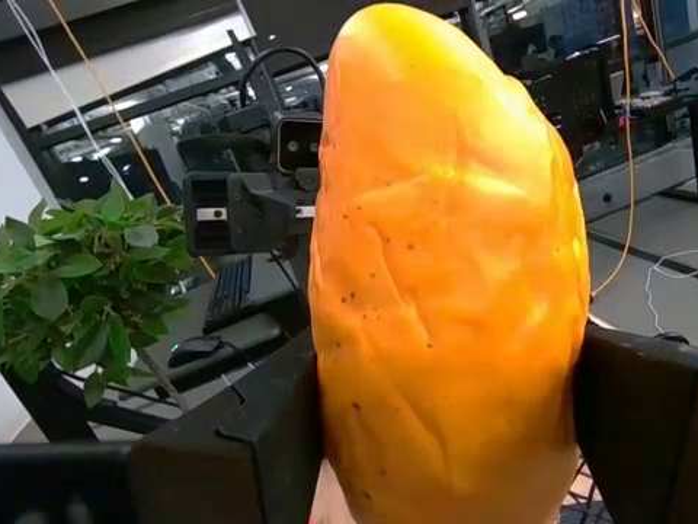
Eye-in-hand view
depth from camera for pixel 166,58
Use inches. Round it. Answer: 133
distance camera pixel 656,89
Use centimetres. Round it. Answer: 272
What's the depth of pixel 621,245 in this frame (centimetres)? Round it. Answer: 293
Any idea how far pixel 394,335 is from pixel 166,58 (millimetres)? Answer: 3816
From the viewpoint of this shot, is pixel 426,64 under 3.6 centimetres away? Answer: nope
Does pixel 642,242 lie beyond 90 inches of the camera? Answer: yep
